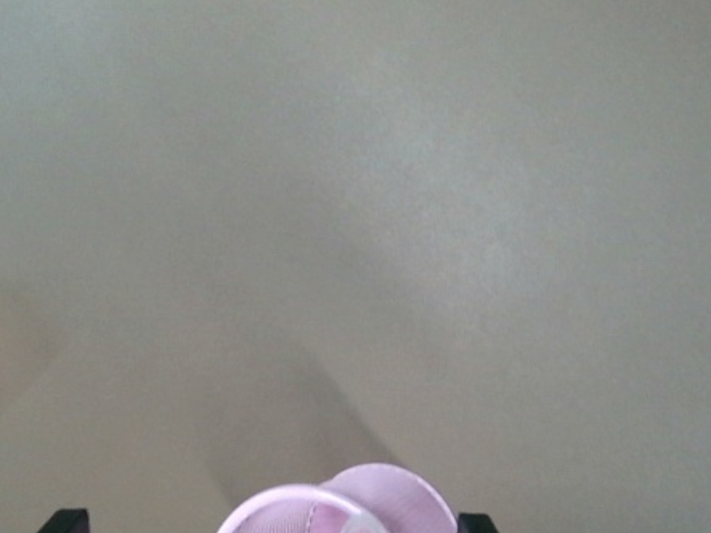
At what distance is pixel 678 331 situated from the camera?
274 millimetres

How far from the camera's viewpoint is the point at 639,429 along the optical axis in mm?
272

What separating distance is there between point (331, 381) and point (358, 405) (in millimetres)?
19

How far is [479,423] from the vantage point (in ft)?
0.967

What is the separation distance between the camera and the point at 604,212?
0.960ft

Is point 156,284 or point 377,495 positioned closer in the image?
point 377,495

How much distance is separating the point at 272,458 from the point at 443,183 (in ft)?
0.557

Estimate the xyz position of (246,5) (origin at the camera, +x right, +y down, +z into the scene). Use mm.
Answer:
(-66, -156, 381)

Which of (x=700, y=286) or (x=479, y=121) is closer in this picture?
(x=700, y=286)

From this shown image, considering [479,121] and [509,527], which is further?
[479,121]

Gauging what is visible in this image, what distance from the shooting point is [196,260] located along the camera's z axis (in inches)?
14.33

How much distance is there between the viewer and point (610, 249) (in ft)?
0.949

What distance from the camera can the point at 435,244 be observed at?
0.317m

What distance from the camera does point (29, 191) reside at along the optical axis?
0.420 metres

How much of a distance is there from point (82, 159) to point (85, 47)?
0.261ft

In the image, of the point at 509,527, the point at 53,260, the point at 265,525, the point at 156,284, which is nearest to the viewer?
the point at 265,525

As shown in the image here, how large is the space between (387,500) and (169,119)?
0.260 m

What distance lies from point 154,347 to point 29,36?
255 mm

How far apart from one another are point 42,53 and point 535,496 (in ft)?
1.395

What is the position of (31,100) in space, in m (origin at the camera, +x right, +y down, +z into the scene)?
(-0.229, -0.117, 0.432)

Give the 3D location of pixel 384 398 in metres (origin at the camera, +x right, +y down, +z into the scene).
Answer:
(0.014, 0.067, 0.312)

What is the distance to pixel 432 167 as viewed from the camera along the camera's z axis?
1.063ft

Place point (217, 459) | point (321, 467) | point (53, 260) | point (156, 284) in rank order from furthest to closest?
point (53, 260) → point (156, 284) → point (217, 459) → point (321, 467)
